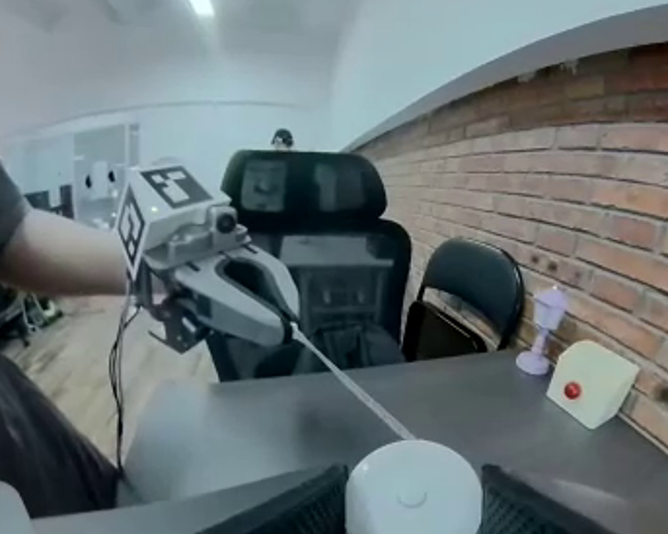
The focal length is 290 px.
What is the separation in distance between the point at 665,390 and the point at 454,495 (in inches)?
20.84

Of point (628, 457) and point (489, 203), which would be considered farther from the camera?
point (489, 203)

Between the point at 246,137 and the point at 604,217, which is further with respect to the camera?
the point at 246,137

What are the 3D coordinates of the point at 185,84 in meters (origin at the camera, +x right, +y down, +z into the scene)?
(-1.843, -2.175, 3.362)

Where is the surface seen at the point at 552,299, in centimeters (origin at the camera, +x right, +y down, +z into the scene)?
(40.8, 5.0, 45.4)

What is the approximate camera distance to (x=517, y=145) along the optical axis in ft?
2.228

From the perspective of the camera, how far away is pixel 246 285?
28.6cm

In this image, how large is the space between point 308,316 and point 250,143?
11.629ft

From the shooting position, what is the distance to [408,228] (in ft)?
4.715

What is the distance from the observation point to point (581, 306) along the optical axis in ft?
1.506

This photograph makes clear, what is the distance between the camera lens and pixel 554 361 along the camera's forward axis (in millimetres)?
513

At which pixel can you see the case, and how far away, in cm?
(413, 503), 7.7 cm

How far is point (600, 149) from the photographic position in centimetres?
42.5

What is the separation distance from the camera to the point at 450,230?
102.3 centimetres

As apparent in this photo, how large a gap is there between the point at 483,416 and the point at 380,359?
254 millimetres

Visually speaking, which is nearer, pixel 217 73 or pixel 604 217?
pixel 604 217

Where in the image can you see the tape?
(372, 404)

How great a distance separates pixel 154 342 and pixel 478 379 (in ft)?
7.832

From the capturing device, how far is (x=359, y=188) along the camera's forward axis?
0.683 m
